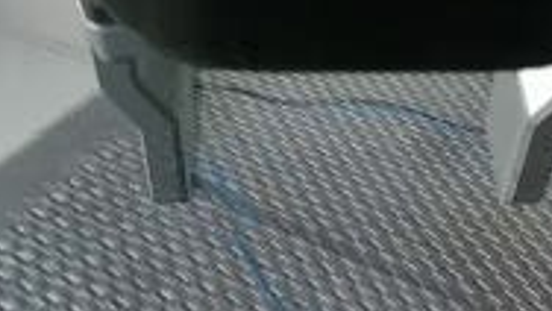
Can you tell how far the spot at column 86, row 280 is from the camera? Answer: Its depth is about 23.3in.
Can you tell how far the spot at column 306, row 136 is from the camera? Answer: Its depth is about 29.0in.
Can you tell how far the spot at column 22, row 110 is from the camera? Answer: Its depth is about 73.4in.
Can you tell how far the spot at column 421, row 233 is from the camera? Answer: Its depth is about 25.7in.
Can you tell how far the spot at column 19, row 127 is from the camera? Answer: Its depth is about 71.4in.
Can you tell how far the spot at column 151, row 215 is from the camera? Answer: Its depth is about 25.4in.
